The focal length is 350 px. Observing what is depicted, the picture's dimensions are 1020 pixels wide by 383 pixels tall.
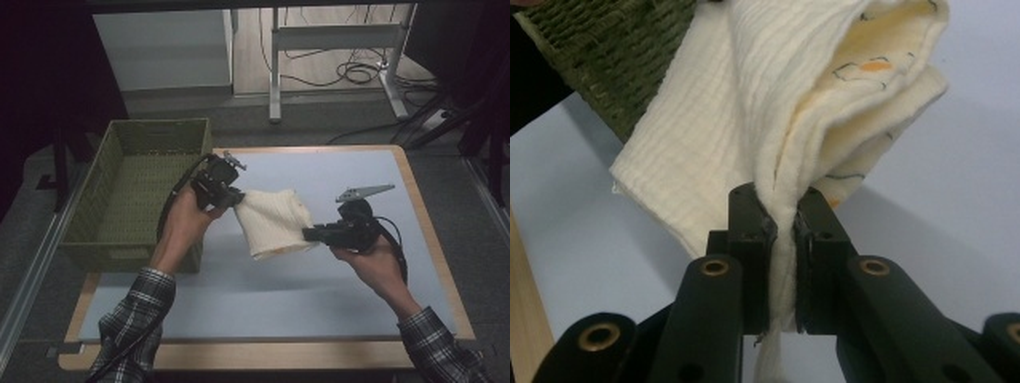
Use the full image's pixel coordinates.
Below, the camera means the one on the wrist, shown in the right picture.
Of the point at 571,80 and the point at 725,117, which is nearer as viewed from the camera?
the point at 725,117

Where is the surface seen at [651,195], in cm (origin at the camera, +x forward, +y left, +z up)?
(13.8, 4.6, -0.2)

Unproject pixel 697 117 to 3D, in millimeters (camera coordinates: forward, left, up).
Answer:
(155, 31, 34)

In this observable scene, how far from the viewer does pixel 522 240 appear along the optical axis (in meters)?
0.32

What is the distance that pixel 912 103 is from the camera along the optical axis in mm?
116

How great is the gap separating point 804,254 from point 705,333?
3.3 centimetres

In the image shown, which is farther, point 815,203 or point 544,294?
point 544,294

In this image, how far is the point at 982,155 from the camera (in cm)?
23.7

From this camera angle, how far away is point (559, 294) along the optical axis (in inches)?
10.73

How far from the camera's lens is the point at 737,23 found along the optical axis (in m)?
0.16

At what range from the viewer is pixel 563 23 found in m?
0.43

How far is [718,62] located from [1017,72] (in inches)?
9.23

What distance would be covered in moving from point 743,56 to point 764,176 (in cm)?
6.4

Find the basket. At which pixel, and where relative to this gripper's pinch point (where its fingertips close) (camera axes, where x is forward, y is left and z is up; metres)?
(613,55), offset (0.148, 0.120, 0.113)

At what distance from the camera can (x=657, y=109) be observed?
165 mm

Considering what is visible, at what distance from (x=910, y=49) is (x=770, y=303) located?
0.09m

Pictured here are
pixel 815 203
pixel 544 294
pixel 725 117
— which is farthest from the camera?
pixel 544 294

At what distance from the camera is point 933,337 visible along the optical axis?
5.4 centimetres
